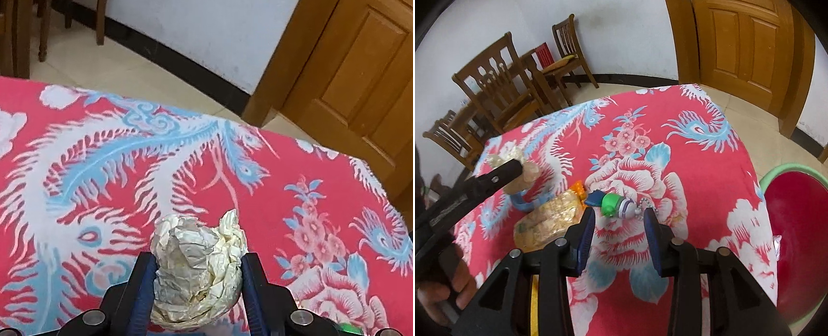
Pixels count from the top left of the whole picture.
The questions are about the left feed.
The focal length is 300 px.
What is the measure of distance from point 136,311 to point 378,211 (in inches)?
11.96

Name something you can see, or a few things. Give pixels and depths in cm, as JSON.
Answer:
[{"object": "crumpled cream paper ball", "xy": [196, 271], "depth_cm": 10.8}]

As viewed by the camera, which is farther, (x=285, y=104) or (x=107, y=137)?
(x=285, y=104)

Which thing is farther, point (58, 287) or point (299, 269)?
point (299, 269)

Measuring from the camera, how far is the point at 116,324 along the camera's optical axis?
0.071 m

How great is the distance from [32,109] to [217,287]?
0.715 feet

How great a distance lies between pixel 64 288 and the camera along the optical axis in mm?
139

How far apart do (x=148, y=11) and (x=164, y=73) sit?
36.2cm

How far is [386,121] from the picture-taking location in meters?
1.244

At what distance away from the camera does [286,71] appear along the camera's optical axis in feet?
3.993

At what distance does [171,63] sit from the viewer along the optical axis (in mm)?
1499

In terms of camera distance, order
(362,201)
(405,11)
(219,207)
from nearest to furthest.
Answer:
(219,207) < (362,201) < (405,11)

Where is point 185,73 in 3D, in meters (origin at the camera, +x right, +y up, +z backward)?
(-0.108, 0.487, -1.487)

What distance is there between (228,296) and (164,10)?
5.063 ft

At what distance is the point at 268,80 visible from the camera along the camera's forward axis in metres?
1.257

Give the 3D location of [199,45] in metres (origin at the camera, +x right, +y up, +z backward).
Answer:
(-0.031, 0.600, -1.373)

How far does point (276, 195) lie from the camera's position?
0.826 feet

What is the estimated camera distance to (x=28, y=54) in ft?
3.361
